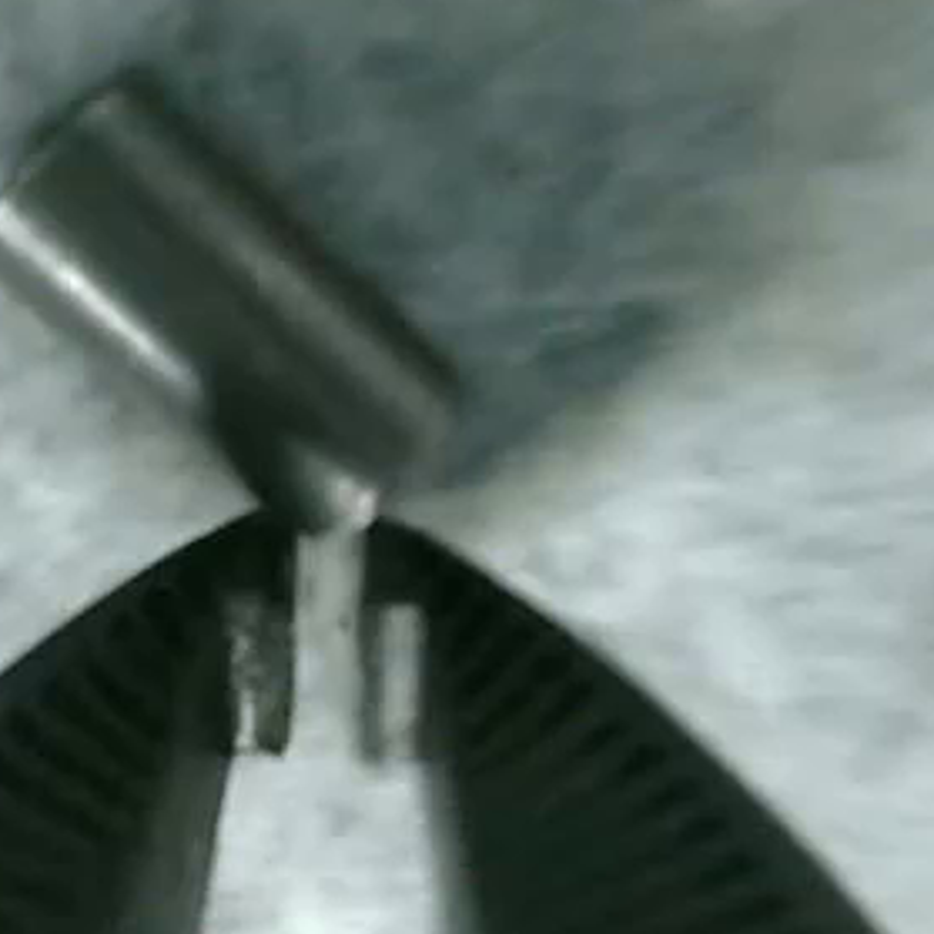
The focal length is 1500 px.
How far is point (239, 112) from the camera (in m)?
0.116
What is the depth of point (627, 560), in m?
0.131
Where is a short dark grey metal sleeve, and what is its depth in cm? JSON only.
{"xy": [128, 225], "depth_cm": 11.3}
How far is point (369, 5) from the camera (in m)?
0.114
